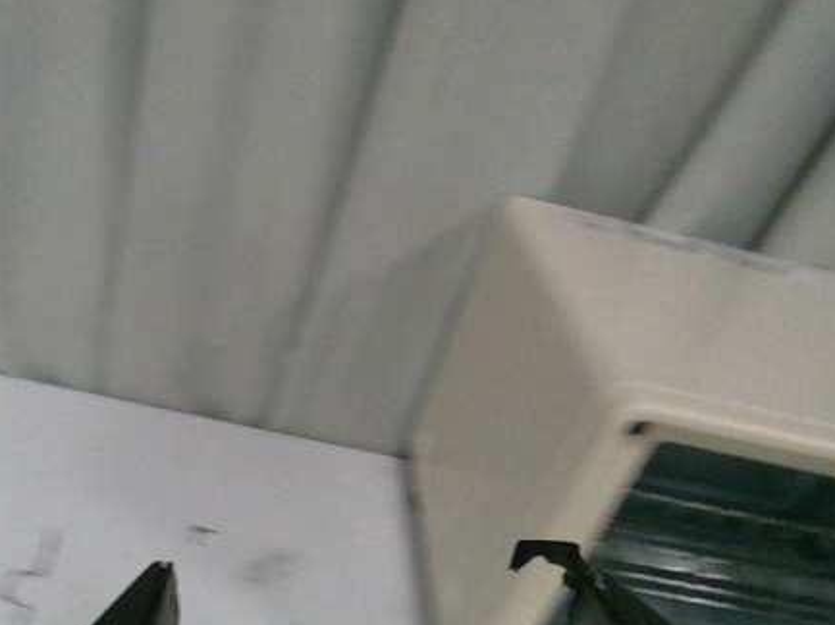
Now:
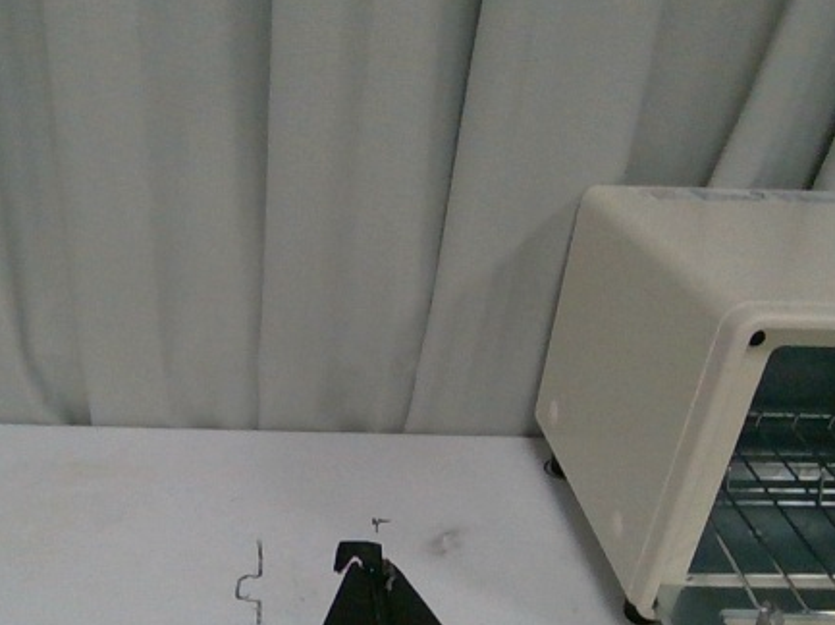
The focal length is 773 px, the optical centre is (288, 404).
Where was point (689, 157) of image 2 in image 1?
[630, 185]
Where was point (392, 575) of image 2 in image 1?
on the gripper
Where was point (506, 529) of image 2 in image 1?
[343, 564]
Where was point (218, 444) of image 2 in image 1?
[50, 404]
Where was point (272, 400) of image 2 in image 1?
[120, 366]
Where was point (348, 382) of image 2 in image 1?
[208, 363]
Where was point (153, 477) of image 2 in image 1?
out of view
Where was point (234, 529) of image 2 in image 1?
[32, 511]
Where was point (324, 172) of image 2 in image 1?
[206, 114]
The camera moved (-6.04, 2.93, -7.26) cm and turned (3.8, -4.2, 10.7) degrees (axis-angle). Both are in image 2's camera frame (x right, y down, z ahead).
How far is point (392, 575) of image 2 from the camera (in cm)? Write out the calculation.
Match in image 1: it moves with the camera, so can't triangulate
Estimated depth: about 9.3 cm
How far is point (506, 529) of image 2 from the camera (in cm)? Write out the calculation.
Match in image 1: (343, 564)
Lens distortion: small
Corrected for the turn = (343, 564) rotated by (-3.8, 4.2, -10.7) degrees = (436, 601)
Parallax in y = 601 - 529 = 72 px
Pixels from centre = 601 - 404 = 197 px
Depth = (focal length * move down - pixels from centre * move ahead) / parallax = (773 * 2.93 - 197 * (-7.26)) / 72 = (2264.89 - (-1430.22)) / 72 = 3695.11 / 72 = 51.3 cm
